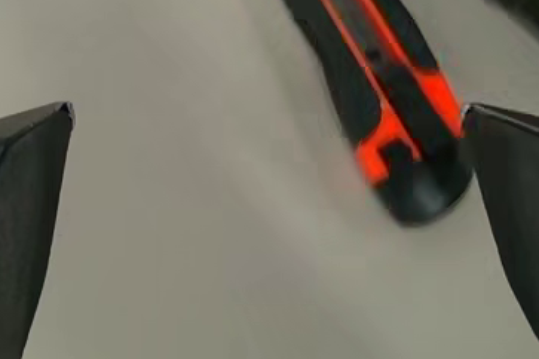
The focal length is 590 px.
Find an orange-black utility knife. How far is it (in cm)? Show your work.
Position in the image: (395, 104)
Opposite edges: (309, 42), (398, 0)
Size in pixels = √((398 - 309)² + (42 - 0)²) = 98 px
Real size ≈ 3.4 cm
Distance from the camera = focal length · real size / size in pixels = 590 · 3.4 / 98 = 20.5 cm
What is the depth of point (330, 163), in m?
0.203
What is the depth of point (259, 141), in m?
0.204
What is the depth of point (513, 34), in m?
0.216
